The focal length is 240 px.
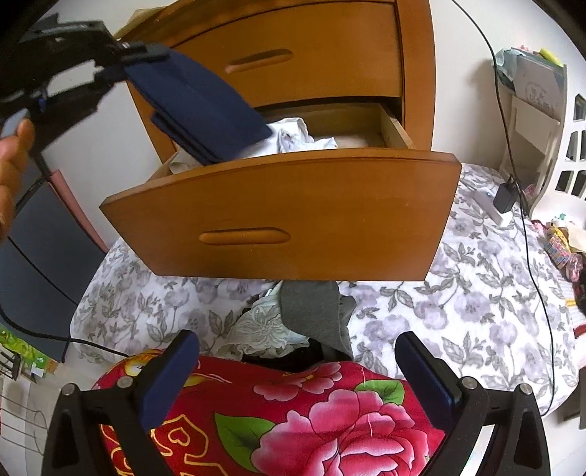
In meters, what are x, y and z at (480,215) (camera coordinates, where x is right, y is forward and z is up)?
(0.447, 0.431, 0.067)

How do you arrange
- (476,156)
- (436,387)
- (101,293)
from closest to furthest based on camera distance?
(436,387), (101,293), (476,156)

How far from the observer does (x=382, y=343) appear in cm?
30.3

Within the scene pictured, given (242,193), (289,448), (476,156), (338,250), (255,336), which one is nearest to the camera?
(289,448)

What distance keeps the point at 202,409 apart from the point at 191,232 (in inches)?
6.86

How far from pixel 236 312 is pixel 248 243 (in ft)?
0.672

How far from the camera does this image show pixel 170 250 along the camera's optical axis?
0.267m

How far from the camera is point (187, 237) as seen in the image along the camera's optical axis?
243 mm

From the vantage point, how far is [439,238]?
0.605 ft

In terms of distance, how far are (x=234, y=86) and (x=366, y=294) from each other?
0.389 meters

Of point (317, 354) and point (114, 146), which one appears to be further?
point (114, 146)

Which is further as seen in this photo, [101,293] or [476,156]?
[476,156]

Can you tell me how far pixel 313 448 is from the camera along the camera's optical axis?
4.19 inches

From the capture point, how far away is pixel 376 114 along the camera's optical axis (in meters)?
0.382

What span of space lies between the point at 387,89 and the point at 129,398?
0.383 meters

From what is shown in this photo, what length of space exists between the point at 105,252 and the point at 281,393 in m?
1.862

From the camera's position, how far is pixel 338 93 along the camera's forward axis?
0.282 m

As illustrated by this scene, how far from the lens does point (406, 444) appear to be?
0.102 metres

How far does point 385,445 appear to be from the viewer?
10.2 centimetres

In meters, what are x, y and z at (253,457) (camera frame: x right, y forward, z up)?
(-0.027, 0.101, -0.141)

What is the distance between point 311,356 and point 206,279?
0.893 ft

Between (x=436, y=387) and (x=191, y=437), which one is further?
(x=191, y=437)

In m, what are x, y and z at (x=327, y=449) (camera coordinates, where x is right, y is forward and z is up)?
(0.022, 0.105, -0.135)
